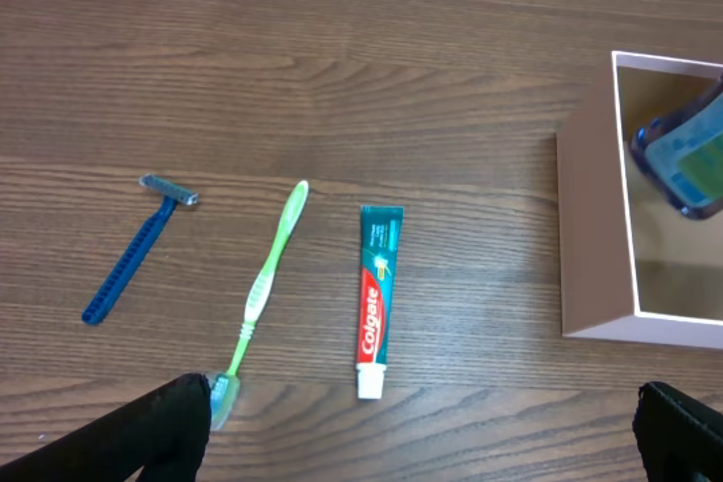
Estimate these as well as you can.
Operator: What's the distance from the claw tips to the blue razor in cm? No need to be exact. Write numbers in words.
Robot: thirty-one centimetres
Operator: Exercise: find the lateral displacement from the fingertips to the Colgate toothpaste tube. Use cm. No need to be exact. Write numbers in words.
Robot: four centimetres left
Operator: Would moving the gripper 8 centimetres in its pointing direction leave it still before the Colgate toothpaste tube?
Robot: yes
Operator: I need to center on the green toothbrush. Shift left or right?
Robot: left
